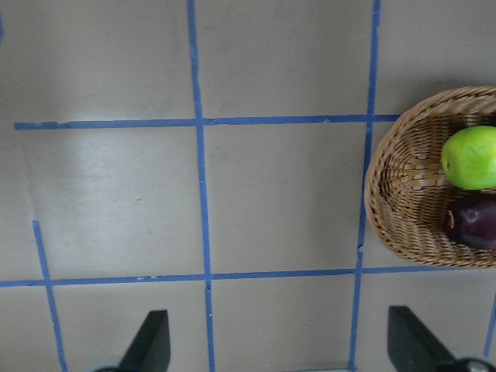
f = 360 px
> In a straight line, how far is the dark purple apple @ (470, 215) from the fingertips in millimetres?
The gap between the jaw tips and the dark purple apple @ (470, 215) is about 430 millimetres.
